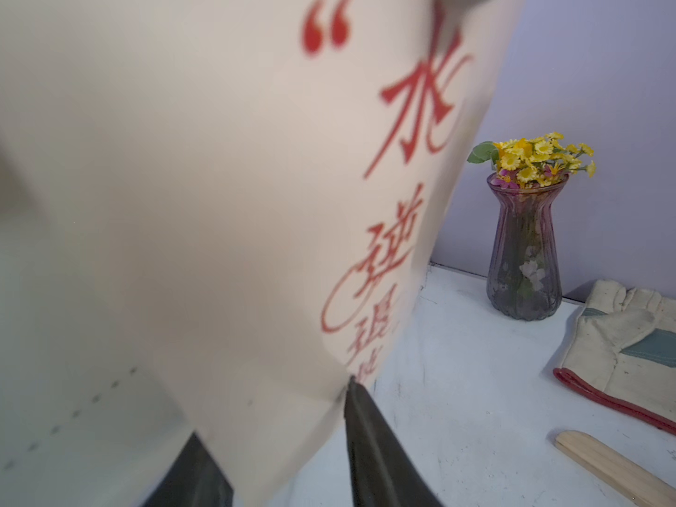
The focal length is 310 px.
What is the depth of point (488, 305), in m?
0.555
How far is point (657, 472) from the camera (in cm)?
30.9
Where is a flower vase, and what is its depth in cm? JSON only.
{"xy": [522, 280], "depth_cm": 48.7}
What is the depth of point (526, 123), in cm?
51.7
